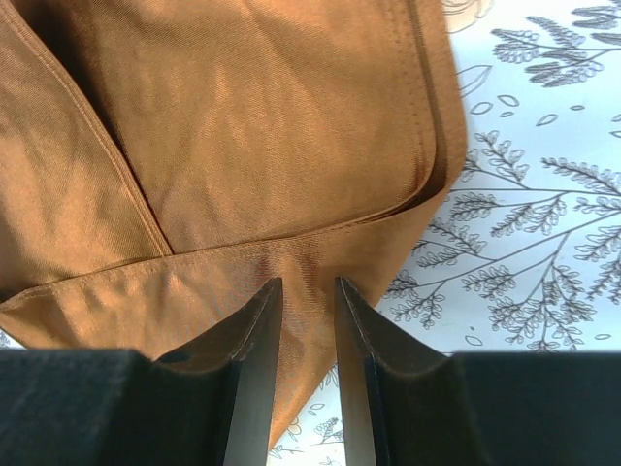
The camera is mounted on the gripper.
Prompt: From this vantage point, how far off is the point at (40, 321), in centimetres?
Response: I'd say 24.0 centimetres.

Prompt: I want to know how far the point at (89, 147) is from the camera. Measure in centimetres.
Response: I'd estimate 20.1 centimetres.

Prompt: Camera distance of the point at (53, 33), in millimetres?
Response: The depth is 191 millimetres.

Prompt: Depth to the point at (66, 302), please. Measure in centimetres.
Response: About 22.8 centimetres.

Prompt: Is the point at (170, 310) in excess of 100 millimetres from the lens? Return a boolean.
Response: true

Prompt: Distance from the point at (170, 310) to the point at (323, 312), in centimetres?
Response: I'd say 9.2 centimetres.

